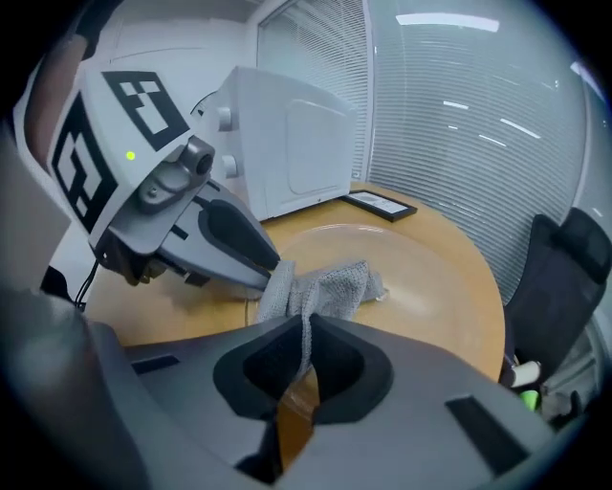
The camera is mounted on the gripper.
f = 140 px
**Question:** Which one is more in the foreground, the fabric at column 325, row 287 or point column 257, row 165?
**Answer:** The fabric at column 325, row 287

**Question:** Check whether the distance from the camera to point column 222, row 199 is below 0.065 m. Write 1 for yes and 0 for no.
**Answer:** 0

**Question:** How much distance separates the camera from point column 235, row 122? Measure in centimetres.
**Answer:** 15 cm

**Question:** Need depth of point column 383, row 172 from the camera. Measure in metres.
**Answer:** 0.67 m

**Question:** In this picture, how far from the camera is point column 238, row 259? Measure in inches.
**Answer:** 4 in

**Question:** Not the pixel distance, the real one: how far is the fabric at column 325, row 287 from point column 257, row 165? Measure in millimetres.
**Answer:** 194 mm

